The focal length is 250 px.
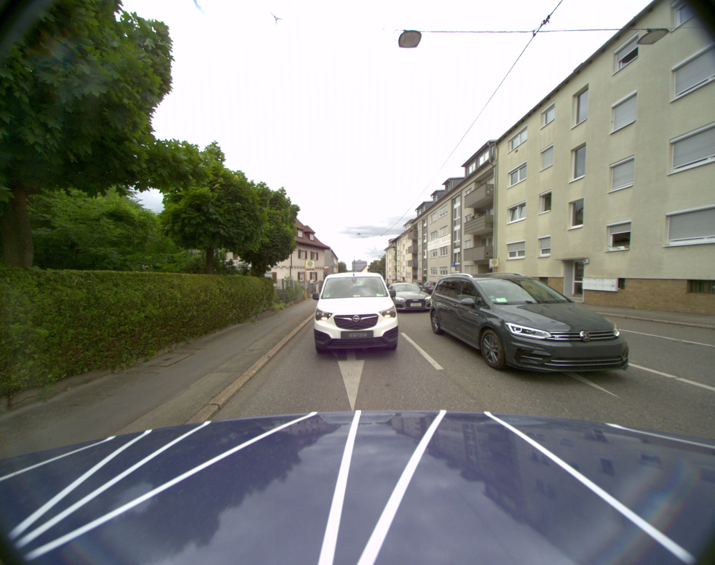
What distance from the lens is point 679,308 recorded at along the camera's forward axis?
393 inches

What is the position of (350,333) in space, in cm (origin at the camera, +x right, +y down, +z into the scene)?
(-16, 91, 469)

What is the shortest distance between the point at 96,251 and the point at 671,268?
71.3 ft

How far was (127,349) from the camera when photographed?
4119 millimetres

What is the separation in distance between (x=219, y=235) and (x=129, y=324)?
3147 mm

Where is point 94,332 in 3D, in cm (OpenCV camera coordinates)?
(-376, 66, 356)

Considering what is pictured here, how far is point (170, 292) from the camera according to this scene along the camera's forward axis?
5.15m

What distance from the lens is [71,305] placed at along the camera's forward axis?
331 centimetres

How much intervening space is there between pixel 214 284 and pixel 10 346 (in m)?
4.22

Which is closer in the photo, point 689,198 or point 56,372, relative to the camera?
point 56,372

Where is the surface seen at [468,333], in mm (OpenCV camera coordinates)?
(2165, 949, 4958)

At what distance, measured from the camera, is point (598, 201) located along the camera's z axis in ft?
43.0

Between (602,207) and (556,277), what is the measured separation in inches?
180

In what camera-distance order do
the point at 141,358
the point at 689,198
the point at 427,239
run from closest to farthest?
the point at 141,358
the point at 689,198
the point at 427,239

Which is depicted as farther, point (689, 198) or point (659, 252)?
point (659, 252)

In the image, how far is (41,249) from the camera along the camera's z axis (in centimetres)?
833

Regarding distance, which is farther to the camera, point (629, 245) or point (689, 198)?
point (629, 245)

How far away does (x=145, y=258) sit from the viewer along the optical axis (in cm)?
973

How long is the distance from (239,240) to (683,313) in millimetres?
16492

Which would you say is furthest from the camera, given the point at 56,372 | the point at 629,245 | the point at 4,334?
the point at 629,245

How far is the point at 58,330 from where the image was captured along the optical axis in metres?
3.14

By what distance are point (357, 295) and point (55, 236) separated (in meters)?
9.32

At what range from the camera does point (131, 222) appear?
31.6ft
